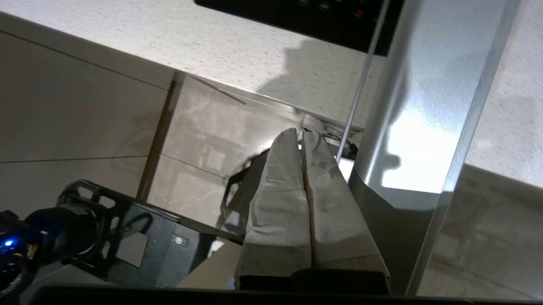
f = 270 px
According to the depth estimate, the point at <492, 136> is three hundred thirty millimetres from the camera.
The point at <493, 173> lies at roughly three hundred thirty-four millimetres from the camera.
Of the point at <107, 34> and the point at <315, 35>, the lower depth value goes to the point at <315, 35>.
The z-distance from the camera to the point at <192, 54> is three hundred ninety-six millimetres.
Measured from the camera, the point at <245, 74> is three hundred eighty-one millimetres away.
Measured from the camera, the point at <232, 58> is three hundred eighty-three millimetres away.
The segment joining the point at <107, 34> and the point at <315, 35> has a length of three hundred twenty-six millimetres.
